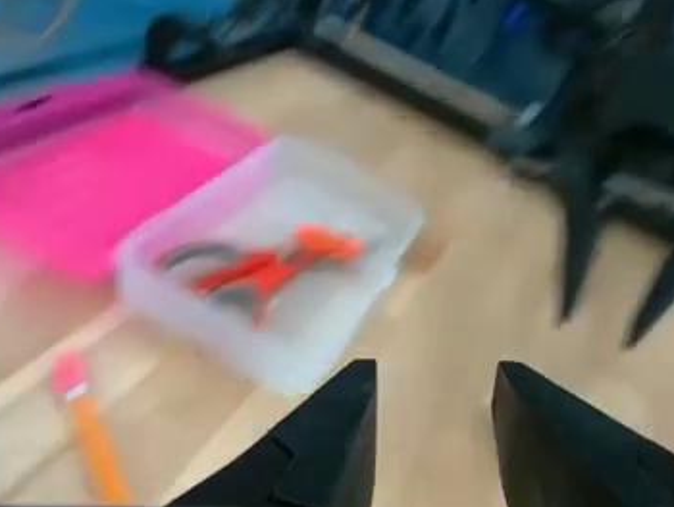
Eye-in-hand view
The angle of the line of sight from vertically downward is 56°.
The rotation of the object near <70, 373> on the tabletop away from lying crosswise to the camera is 60°.
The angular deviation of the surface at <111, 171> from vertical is 90°.
